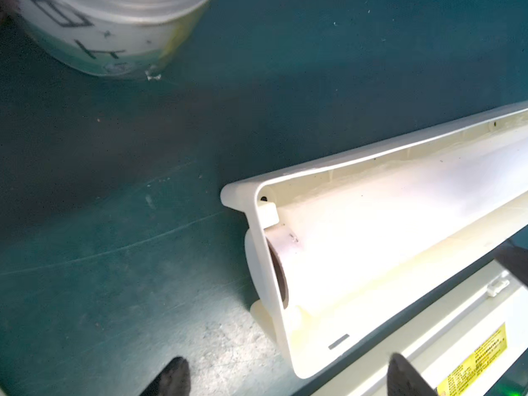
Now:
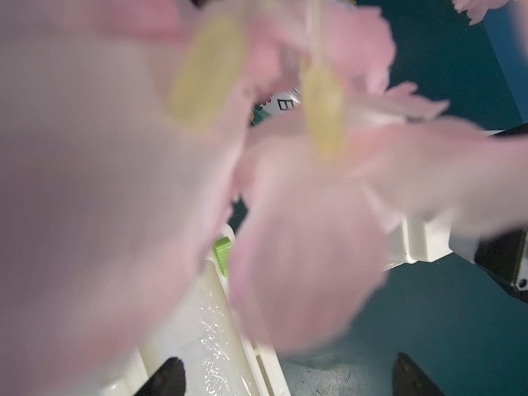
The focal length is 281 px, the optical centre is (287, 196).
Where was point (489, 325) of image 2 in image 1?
hidden
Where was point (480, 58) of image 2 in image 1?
out of view
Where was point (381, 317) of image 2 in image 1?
hidden
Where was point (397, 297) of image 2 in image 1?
hidden
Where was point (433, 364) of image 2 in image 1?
hidden
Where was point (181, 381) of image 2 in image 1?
on the gripper
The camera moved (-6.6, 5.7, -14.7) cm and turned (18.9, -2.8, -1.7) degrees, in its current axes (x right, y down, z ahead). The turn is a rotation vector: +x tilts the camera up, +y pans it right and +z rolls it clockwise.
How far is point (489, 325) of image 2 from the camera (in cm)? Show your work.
Match in image 1: hidden, so can't triangulate
Depth: about 38.8 cm
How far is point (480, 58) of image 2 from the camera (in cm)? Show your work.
Match in image 1: out of view, so can't triangulate
Depth: about 51.5 cm
